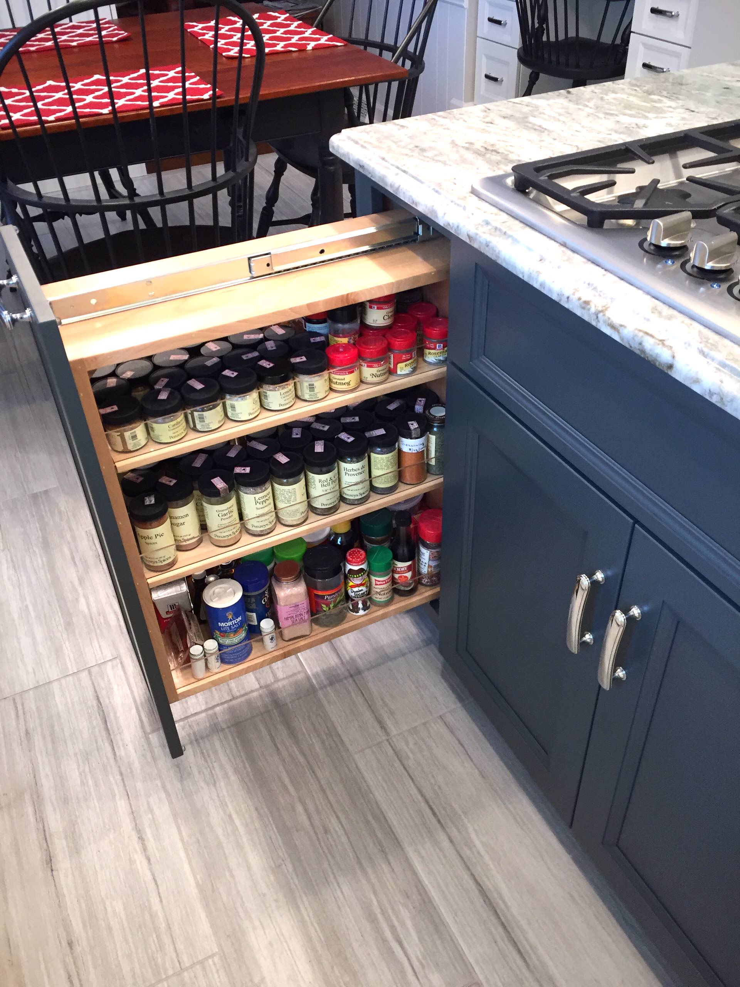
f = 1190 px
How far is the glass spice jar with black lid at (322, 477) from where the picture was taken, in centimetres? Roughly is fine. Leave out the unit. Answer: 171
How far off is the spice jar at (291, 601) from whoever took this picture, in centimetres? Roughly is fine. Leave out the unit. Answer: 182
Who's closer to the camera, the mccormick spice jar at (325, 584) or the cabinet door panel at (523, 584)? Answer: cabinet door panel
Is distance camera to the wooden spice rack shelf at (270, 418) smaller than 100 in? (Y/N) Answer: Y
